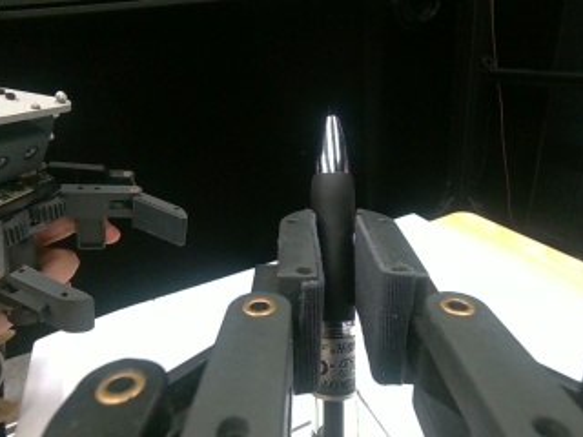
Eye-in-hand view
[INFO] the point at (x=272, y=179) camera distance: 114.0 cm
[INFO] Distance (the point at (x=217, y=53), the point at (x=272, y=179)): 36.1 cm
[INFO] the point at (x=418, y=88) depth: 129.5 cm
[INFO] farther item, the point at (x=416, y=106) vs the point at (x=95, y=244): the point at (x=416, y=106)
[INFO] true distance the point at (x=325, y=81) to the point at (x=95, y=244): 97.9 cm
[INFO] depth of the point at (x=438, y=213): 152.1 cm
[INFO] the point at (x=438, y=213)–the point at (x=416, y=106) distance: 43.8 cm
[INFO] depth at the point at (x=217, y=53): 97.3 cm
